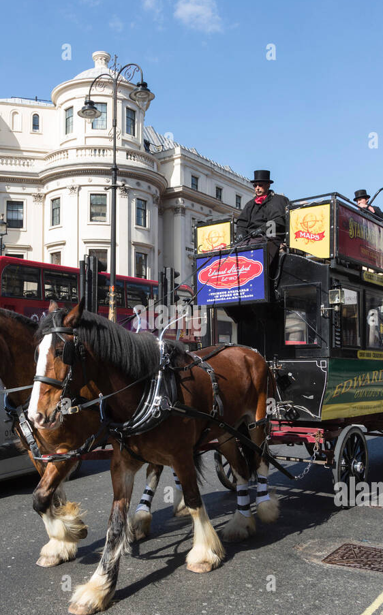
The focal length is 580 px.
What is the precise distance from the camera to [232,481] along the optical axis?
26.9 ft

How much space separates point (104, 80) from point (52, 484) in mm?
42486

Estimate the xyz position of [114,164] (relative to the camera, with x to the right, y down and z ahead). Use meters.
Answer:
(-2.36, -4.36, 18.15)

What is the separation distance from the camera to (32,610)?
4181 millimetres

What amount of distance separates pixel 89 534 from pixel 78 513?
27.9 inches

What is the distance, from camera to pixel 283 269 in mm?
7353

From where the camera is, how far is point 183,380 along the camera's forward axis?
530cm

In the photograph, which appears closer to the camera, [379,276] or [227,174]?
[379,276]

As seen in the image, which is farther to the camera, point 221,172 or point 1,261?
point 221,172

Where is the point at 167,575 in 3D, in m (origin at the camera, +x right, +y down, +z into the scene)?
(-0.20, 2.33, 4.90)

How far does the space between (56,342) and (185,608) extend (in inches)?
87.7

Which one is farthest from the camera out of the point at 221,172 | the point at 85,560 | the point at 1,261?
the point at 221,172

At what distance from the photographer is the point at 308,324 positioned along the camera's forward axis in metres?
7.23

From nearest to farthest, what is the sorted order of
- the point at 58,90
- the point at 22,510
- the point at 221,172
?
the point at 22,510, the point at 58,90, the point at 221,172

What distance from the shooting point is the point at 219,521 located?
6.57m

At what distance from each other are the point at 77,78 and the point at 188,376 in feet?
145

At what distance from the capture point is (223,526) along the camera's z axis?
6.24 m

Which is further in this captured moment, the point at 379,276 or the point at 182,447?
the point at 379,276

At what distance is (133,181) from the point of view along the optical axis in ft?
146

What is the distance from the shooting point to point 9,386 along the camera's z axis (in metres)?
5.80

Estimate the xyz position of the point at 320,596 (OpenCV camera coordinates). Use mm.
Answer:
(1019, 2281, 4480)

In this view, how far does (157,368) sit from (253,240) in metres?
3.24

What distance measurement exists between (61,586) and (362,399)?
15.9 ft
